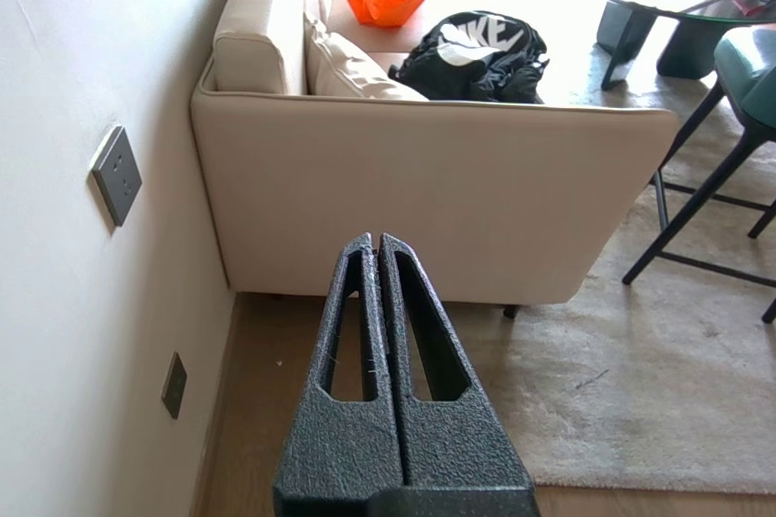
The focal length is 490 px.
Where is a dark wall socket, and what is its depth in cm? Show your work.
Location: (174, 387)
Opposite edges: (168, 411), (180, 360)
Size in the image = √((180 − 168)² + (411 − 360)²) = 52 px
True size ≈ 8.6 cm
Depth = focal length × true size ÷ size in the image = 490 × 8.6 ÷ 52 = 81.0 cm
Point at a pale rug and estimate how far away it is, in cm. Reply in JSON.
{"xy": [651, 389], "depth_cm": 121.8}
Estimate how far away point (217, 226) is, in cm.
101.8
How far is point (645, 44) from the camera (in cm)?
244.7
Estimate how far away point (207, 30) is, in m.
0.885
